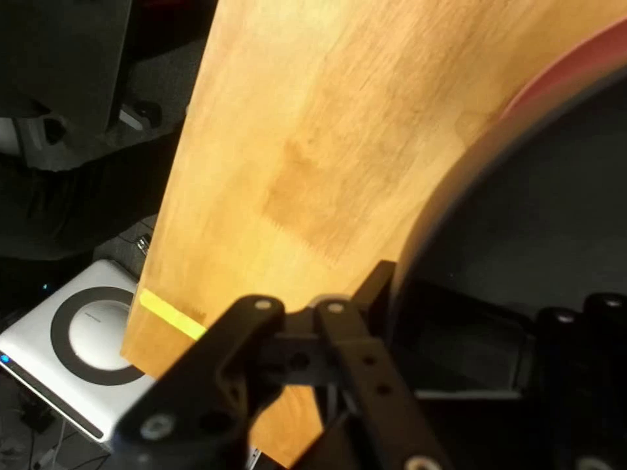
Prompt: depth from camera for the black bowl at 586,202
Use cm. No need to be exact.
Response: 15 cm

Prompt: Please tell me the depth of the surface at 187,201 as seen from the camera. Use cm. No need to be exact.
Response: 38 cm

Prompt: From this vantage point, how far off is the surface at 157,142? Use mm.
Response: 951 mm

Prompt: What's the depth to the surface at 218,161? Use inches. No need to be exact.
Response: 14 in

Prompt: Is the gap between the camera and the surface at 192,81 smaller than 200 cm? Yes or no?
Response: yes

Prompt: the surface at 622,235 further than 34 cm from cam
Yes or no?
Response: no

